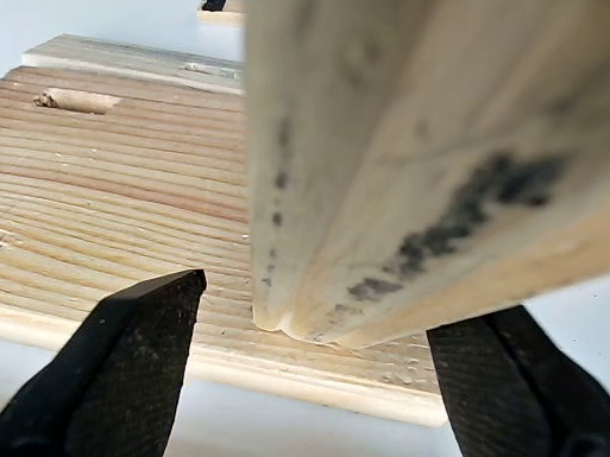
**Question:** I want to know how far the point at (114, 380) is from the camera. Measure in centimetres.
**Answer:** 5.7 cm.

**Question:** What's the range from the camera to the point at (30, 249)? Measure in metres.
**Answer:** 0.128 m.

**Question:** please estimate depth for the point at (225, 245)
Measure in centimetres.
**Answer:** 13.3 cm.

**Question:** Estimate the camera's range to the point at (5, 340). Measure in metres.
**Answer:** 0.132 m.

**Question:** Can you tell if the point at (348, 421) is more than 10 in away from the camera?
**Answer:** No.

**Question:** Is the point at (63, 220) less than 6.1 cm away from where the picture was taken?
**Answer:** No.

